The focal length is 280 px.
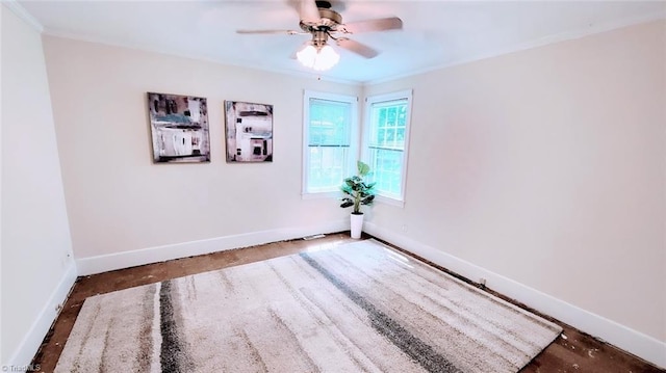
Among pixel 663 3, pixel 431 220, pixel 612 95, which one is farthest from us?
pixel 431 220

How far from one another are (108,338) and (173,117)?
2.15 metres

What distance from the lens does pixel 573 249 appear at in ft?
7.63

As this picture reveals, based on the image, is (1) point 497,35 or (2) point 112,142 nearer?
(1) point 497,35

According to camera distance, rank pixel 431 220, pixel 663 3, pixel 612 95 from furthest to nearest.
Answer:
pixel 431 220
pixel 612 95
pixel 663 3

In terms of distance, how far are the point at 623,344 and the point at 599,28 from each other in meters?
2.37

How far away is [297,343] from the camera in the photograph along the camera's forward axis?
2035 mm

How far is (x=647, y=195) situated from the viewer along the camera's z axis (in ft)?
6.41

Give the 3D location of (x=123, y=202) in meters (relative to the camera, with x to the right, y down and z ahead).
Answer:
(-2.27, 0.17, 3.01)

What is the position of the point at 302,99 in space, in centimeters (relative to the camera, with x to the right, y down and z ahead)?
(-43, -123, 391)

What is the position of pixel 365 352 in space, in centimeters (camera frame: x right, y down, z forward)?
(23, 118, 197)

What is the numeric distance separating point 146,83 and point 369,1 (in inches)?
97.7

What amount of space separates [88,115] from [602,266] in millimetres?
4737

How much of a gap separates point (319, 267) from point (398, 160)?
187cm

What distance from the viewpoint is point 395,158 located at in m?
4.03

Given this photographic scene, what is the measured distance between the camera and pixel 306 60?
2105mm

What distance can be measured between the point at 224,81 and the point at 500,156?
3177 millimetres

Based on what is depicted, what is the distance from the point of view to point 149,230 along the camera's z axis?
10.5ft

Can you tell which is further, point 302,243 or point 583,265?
point 302,243

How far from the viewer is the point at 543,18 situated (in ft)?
6.52

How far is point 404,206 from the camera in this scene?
388 centimetres

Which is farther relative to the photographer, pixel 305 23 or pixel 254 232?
pixel 254 232

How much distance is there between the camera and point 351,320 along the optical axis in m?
2.32
